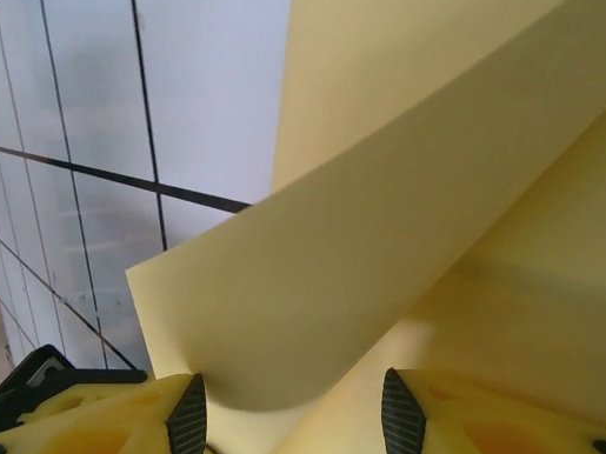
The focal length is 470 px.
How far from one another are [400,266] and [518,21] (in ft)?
0.135

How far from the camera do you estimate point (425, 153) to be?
0.072 m

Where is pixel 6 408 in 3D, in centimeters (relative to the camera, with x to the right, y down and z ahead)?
(-9.7, 5.9, 14.7)

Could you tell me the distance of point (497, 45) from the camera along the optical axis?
0.233 feet

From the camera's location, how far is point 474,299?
0.084 meters

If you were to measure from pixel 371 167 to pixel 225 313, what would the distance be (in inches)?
1.71

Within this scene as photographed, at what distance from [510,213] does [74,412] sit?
77 mm

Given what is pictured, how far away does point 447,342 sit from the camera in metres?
0.090

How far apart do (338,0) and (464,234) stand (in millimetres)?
52

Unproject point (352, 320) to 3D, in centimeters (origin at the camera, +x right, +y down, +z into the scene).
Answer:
(0.9, 1.7, 8.7)

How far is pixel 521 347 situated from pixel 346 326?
0.030m

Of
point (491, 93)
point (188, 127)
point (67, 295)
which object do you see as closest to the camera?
point (491, 93)

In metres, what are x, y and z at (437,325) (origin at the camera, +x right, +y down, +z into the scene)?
(0.026, 0.019, 0.091)

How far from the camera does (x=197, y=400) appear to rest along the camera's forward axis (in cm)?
8.8

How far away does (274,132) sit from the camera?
0.372 feet

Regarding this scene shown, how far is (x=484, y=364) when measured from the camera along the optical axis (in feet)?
0.280

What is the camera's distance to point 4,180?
14.94 inches

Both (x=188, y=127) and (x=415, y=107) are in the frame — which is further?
(x=188, y=127)

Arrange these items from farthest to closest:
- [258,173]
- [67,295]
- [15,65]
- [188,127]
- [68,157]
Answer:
1. [67,295]
2. [15,65]
3. [68,157]
4. [188,127]
5. [258,173]

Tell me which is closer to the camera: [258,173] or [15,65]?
[258,173]

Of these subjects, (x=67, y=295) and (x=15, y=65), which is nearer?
(x=15, y=65)

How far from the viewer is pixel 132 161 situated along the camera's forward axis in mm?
179
